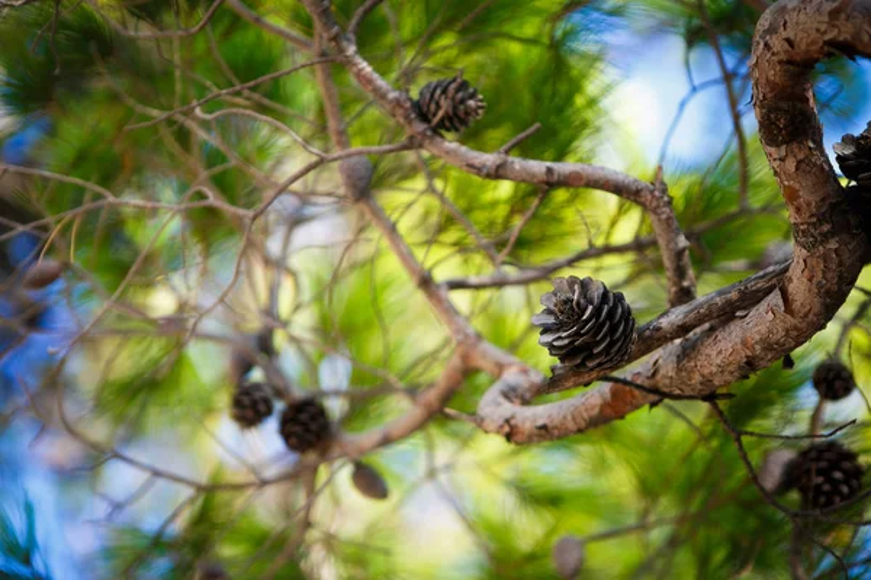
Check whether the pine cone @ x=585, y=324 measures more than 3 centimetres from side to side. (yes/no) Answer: yes
